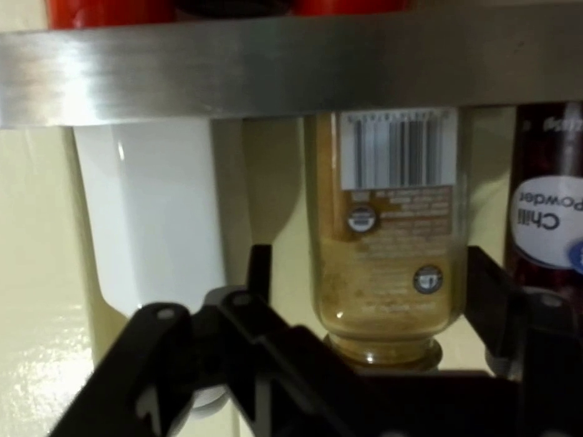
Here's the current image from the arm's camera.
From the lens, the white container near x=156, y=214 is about 15.4 centimeters away.
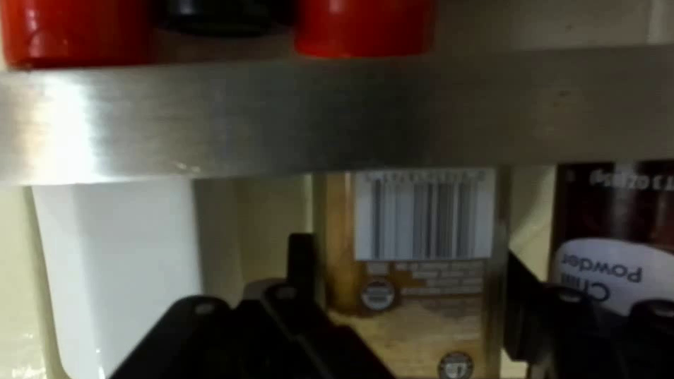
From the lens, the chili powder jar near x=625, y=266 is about 14.1 centimeters away.
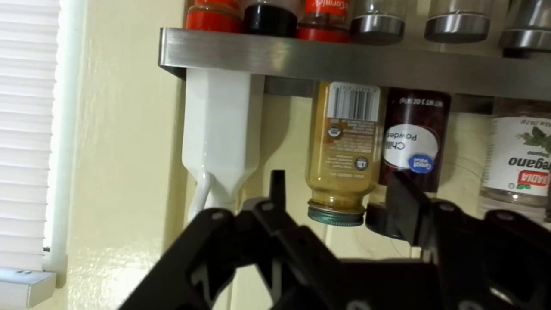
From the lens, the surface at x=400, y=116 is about 22.1 centimeters away.
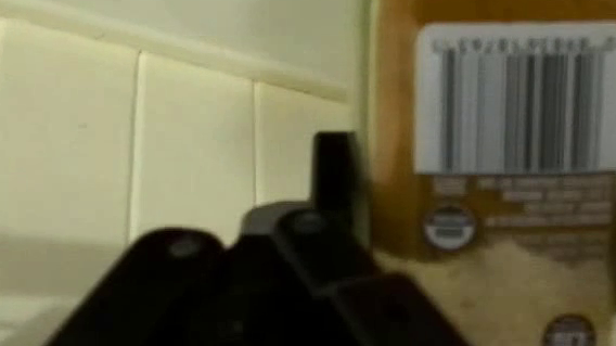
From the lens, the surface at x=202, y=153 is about 49.5 centimeters away.
